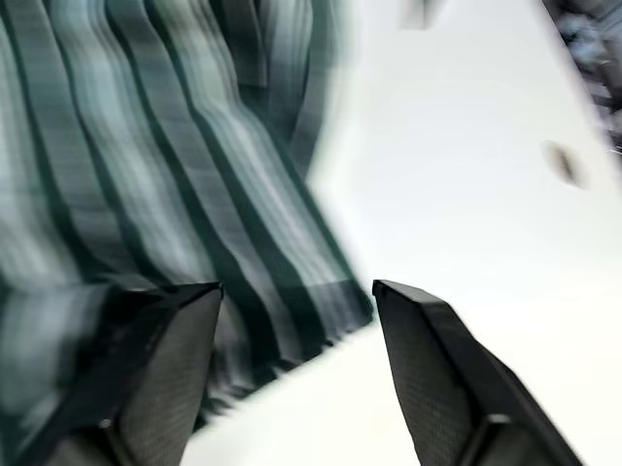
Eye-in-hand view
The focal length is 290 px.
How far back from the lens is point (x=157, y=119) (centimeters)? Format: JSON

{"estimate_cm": 13.6}

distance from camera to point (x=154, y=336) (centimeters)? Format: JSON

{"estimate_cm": 6.3}

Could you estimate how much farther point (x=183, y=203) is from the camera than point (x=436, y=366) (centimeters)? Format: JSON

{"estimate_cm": 6.2}

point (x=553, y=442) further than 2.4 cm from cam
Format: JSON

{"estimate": true}

